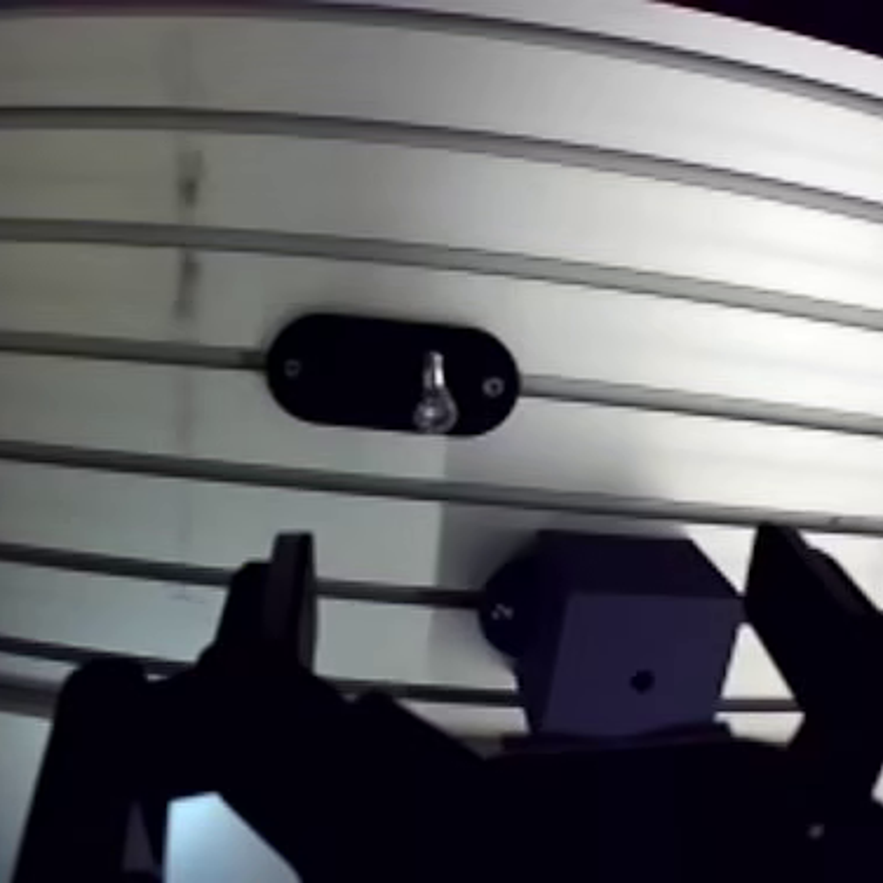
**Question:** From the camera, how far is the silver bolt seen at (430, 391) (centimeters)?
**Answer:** ~35cm

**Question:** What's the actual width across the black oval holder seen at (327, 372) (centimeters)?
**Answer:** ~5cm

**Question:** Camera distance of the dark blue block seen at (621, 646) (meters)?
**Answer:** ~0.33m

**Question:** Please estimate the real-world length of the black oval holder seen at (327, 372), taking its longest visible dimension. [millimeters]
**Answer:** ~107mm

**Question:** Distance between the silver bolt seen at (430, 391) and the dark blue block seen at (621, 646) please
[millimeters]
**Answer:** ~124mm

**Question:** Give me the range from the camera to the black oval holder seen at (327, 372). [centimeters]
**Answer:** ~37cm

